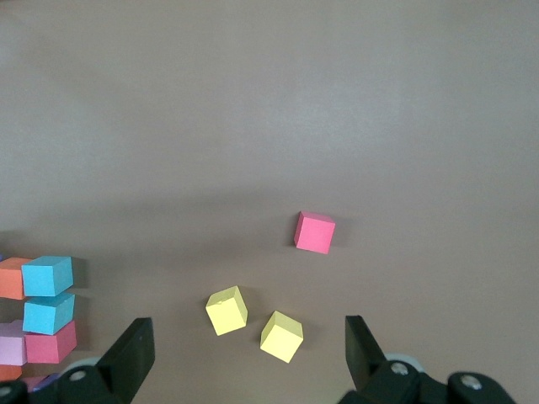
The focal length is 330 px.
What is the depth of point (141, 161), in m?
0.63
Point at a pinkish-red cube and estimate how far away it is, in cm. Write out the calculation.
Position in the image: (315, 229)
Endpoints: (296, 228), (332, 236)
Apparent size = √((332 - 296)² + (236 - 228)²) = 37 px
Real size ≈ 6.7 cm
Depth = focal length × real size / apparent size = 330 × 6.7 / 37 = 59.8 cm
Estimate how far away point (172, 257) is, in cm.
66.2
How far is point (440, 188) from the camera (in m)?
0.64
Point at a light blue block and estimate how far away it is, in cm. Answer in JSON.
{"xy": [47, 275], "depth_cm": 60.0}
